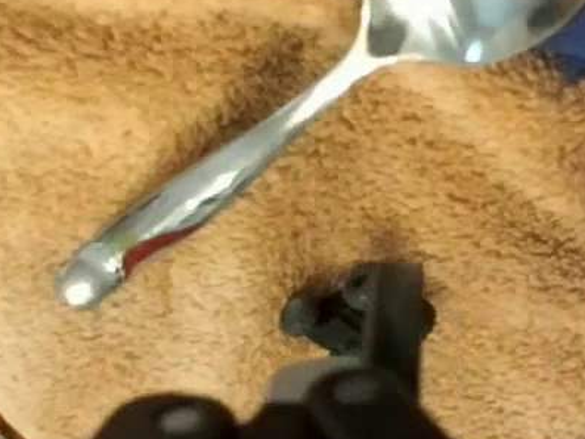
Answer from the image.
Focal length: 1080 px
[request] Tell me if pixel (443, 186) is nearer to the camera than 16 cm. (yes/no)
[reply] no
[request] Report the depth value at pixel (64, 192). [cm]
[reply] The depth is 31.2 cm.
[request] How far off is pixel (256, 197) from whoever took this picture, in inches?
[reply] It's 11.4 in away.
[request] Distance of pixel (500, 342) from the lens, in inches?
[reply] It's roughly 11.7 in from the lens.
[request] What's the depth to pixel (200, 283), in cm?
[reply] The camera is 31.5 cm from pixel (200, 283).
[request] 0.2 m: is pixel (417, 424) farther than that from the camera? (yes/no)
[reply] no
